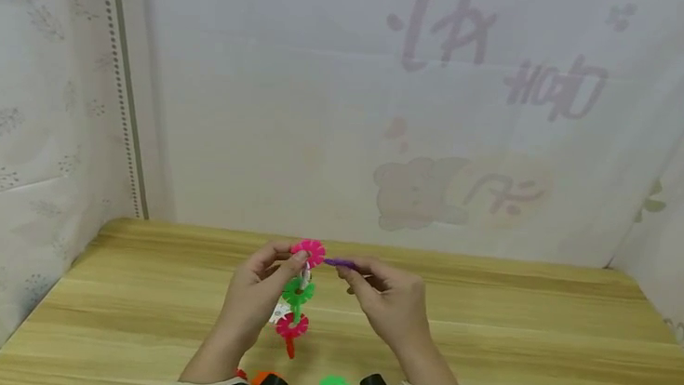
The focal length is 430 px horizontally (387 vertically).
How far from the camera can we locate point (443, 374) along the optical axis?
0.449 metres

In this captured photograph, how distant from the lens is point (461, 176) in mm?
738

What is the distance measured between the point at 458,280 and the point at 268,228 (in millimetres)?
356

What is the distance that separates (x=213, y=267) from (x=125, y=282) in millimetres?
137

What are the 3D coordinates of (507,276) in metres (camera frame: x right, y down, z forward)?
(0.301, 0.172, 0.783)

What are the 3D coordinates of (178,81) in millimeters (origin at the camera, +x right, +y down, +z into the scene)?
(-235, -175, 640)

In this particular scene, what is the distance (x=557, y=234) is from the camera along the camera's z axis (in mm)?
808

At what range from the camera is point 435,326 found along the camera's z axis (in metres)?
0.647

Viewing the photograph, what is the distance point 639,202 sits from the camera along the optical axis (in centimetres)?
75.8

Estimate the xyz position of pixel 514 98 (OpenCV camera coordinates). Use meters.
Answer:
(0.254, -0.151, 0.664)

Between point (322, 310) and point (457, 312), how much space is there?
0.231 m

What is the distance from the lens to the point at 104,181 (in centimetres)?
73.1

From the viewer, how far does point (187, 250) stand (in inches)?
29.52

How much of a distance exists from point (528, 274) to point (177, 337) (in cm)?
62.0

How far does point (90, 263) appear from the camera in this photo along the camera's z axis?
0.705 metres

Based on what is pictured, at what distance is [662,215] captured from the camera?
743 millimetres

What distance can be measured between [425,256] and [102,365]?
547mm

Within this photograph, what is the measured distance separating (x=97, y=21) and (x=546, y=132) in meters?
0.666
